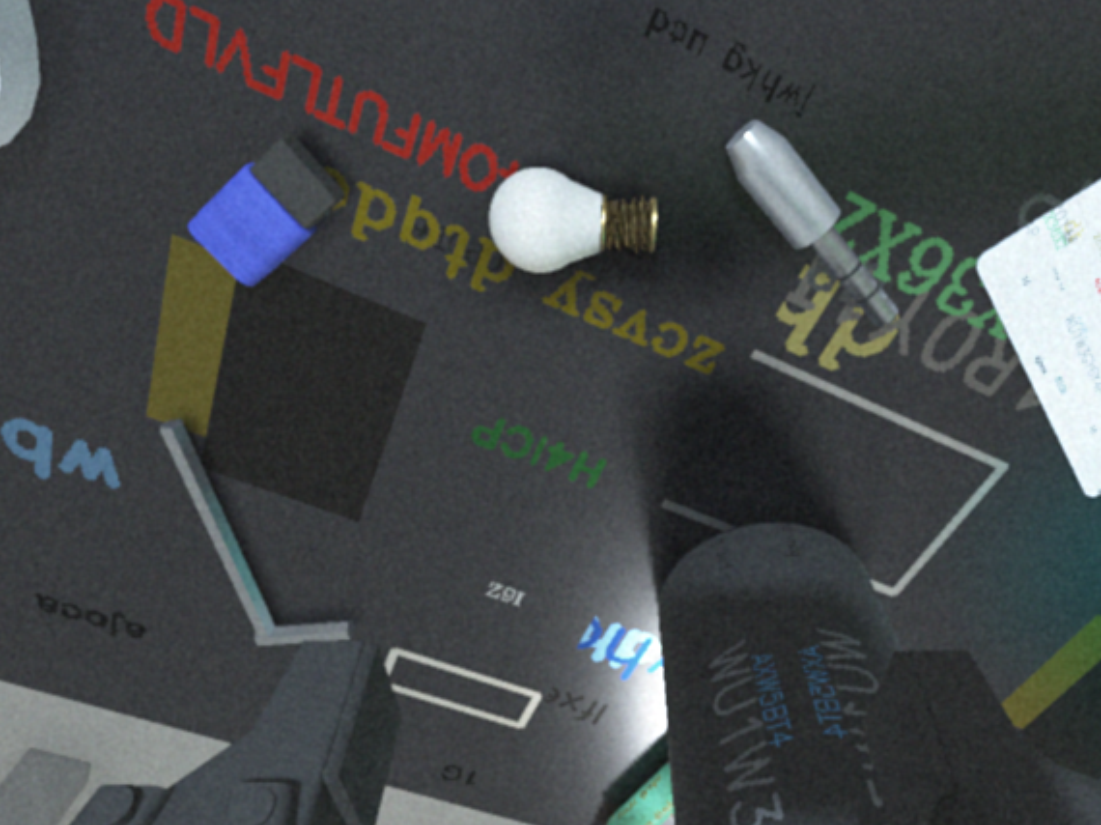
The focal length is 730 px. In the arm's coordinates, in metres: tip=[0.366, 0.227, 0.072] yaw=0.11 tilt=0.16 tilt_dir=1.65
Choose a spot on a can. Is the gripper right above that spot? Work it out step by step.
Can: pixel (785, 771)
Going straight down, the gripper lands at: (623, 377)
Error right in the picture ≈ 0.031 m
Error up in the picture ≈ -0.046 m
Picture right, in the arm's axes = (cos(yaw), sin(yaw)) = (cos(0.11), sin(0.11)) = (0.994, 0.110)
Picture up, in the arm's axes = (-sin(yaw), cos(yaw)) = (-0.110, 0.994)
Move = error right · picture right + error up · picture up = 0.031 · (0.994, 0.110) + (-0.046) · (-0.110, 0.994) = (0.036, -0.042) m
Target = tip + move = (0.366, 0.227) + (0.036, -0.042) = (0.402, 0.185) m
Length of the move = √(0.036² + (-0.042)²) = 0.055 m
Lined up (within 0.02 m)? 0.055 ≥ 0.02, so no
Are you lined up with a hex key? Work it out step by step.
Hex key: pixel (234, 553)
Going straight down, the gripper lands at: (623, 377)
Error right in the picture ≈ -0.116 m
Error up in the picture ≈ -0.057 m
Picture right, in the arm's axes = (cos(yaw), sin(yaw)) = (cos(0.11), sin(0.11)) = (0.994, 0.110)
Picture up, in the arm's axes = (-sin(yaw), cos(yaw)) = (-0.110, 0.994)
Move = error right · picture right + error up · picture up = -0.116 · (0.994, 0.110) + (-0.057) · (-0.110, 0.994) = (-0.109, -0.069) m
Target = tip + move = (0.366, 0.227) + (-0.109, -0.069) = (0.257, 0.158) m
Length of the move = √((-0.109)² + (-0.069)²) = 0.129 m
Lined up (within 0.02 m)? 0.129 ≥ 0.02, so no
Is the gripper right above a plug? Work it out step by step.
Plug: pixel (804, 211)
Going straight down, the gripper lands at: (623, 377)
Error right in the picture ≈ 0.037 m
Error up in the picture ≈ 0.046 m
Picture right, in the arm's axes = (cos(yaw), sin(yaw)) = (cos(0.11), sin(0.11)) = (0.994, 0.110)
Picture up, in the arm's axes = (-sin(yaw), cos(yaw)) = (-0.110, 0.994)
Move = error right · picture right + error up · picture up = 0.037 · (0.994, 0.110) + 0.046 · (-0.110, 0.994) = (0.032, 0.050) m
Target = tip + move = (0.366, 0.227) + (0.032, 0.050) = (0.398, 0.277) m
Length of the move = √(0.032² + 0.050²) = 0.059 m
Lined up (within 0.02 m)? 0.059 ≥ 0.02, so no
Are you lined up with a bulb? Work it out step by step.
Bulb: pixel (563, 221)
Going straight down, the gripper lands at: (623, 377)
Error right in the picture ≈ -0.014 m
Error up in the picture ≈ 0.045 m
Picture right, in the arm's axes = (cos(yaw), sin(yaw)) = (cos(0.11), sin(0.11)) = (0.994, 0.110)
Picture up, in the arm's axes = (-sin(yaw), cos(yaw)) = (-0.110, 0.994)
Move = error right · picture right + error up · picture up = -0.014 · (0.994, 0.110) + 0.045 · (-0.110, 0.994) = (-0.019, 0.043) m
Target = tip + move = (0.366, 0.227) + (-0.019, 0.043) = (0.347, 0.270) m
Length of the move = √((-0.019)² + 0.043²) = 0.047 m
Lined up (within 0.02 m)? 0.047 ≥ 0.02, so no
